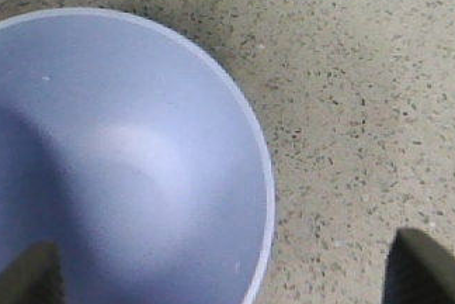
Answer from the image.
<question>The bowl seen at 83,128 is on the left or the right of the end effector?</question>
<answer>left</answer>
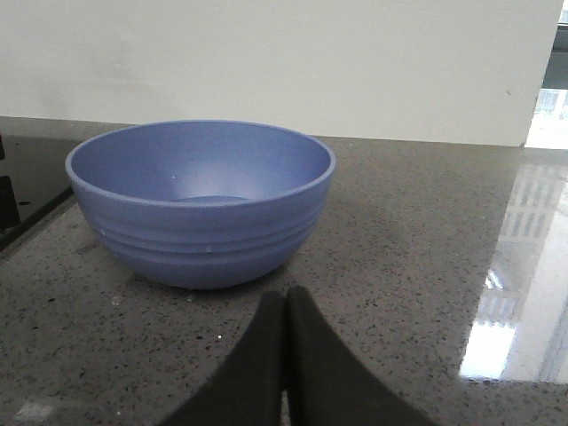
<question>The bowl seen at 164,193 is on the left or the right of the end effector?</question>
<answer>left</answer>
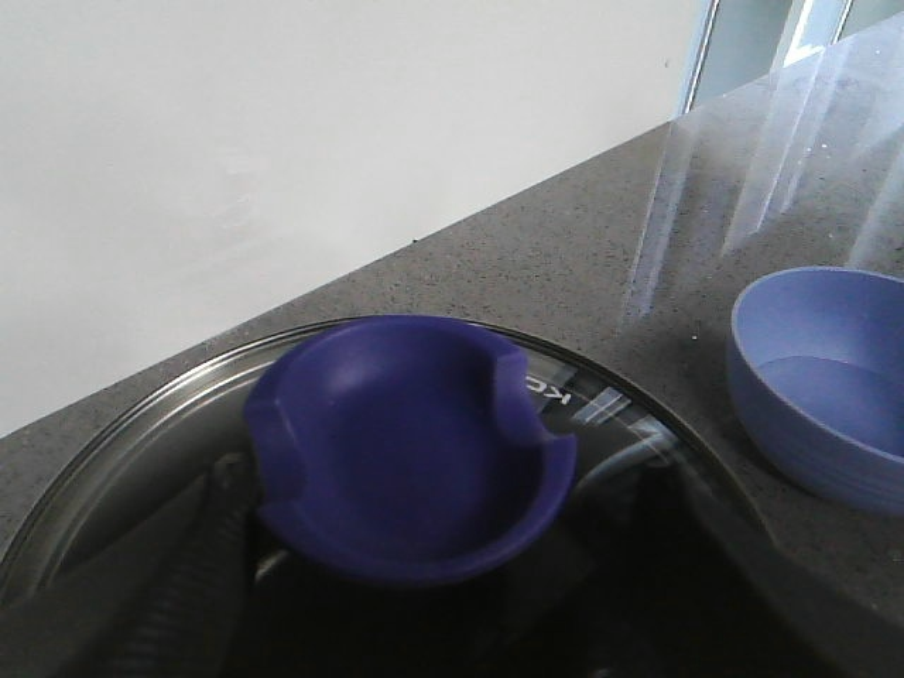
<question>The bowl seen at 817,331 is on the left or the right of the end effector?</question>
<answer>right</answer>
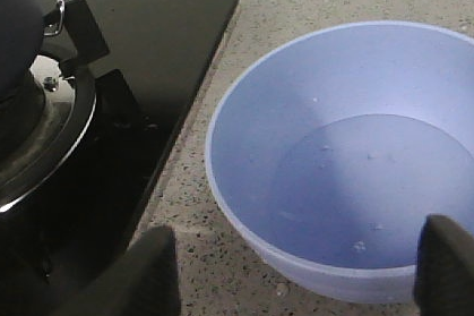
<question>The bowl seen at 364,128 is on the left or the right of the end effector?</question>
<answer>right</answer>
